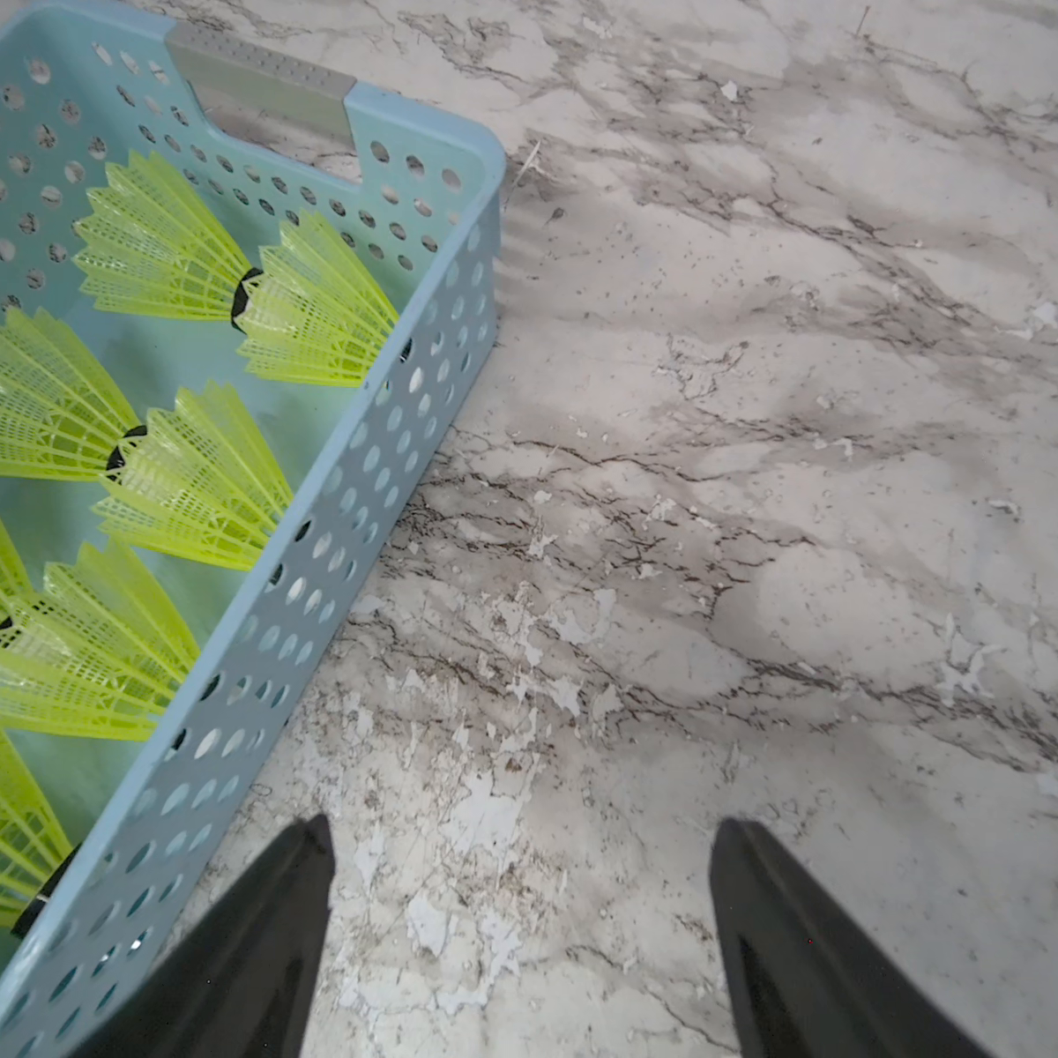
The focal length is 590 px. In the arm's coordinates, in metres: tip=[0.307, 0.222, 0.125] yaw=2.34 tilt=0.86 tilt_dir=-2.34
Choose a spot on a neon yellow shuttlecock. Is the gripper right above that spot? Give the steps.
Neon yellow shuttlecock: pixel (162, 262)
Spot straight below the gripper: (519, 823)
Offset right in the image ≈ -0.140 m
Offset up in the image ≈ 0.187 m
Image right, in the arm's axes = (cos(yaw), sin(yaw)) = (cos(2.34), sin(2.34)) = (-0.696, 0.718)
Image up, in the arm's axes = (-sin(yaw), cos(yaw)) = (-0.718, -0.696)
Move = offset right · image right + offset up · image up = -0.140 · (-0.696, 0.718) + 0.187 · (-0.718, -0.696) = (-0.037, -0.231) m
New position = tip + move = (0.307, 0.222) + (-0.037, -0.231) = (0.270, -0.009) m
Distance to move = √((-0.037)² + (-0.231)²) = 0.234 m
Lined up (within 0.02 m)? 0.234 ≥ 0.02, so no
